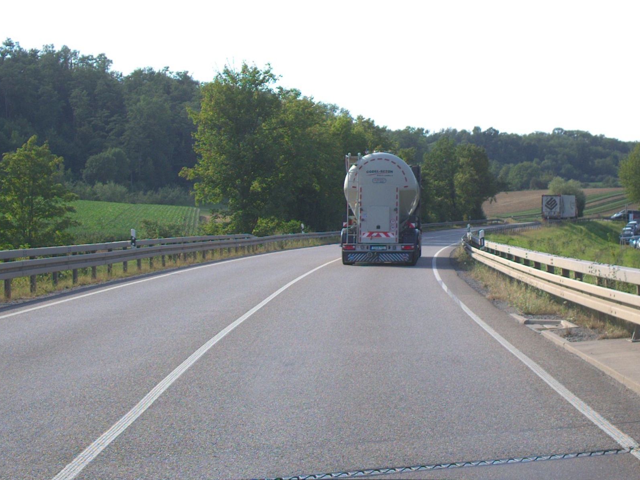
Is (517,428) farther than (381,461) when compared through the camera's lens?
Yes

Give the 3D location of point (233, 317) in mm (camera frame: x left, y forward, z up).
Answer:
(1352, 21446, -1196)

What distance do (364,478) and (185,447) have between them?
5.37 feet

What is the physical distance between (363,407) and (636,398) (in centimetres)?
253

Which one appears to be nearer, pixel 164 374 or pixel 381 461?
pixel 381 461

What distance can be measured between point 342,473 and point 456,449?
1.28 m

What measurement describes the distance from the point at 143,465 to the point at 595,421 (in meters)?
3.89

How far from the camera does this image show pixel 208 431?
1022 centimetres

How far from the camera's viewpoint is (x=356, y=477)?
8357 mm

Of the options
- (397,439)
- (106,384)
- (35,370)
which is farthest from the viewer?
(35,370)

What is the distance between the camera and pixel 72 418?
10735 mm

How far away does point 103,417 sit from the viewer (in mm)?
10802

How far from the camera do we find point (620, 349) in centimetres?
1557

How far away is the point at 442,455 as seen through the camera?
9.15 metres

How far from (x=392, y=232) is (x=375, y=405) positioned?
110 ft

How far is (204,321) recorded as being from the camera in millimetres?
20541

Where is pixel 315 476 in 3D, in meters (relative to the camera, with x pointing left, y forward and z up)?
(0.03, 8.40, -1.44)

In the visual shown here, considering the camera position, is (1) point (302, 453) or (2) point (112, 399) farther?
(2) point (112, 399)

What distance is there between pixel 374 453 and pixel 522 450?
3.33ft

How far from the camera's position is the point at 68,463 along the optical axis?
28.8 ft

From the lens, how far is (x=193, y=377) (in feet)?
43.5

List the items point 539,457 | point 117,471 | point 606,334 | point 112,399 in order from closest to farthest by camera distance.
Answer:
point 117,471 → point 539,457 → point 112,399 → point 606,334

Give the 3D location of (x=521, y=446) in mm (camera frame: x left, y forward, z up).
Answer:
(-1407, 9590, -1434)
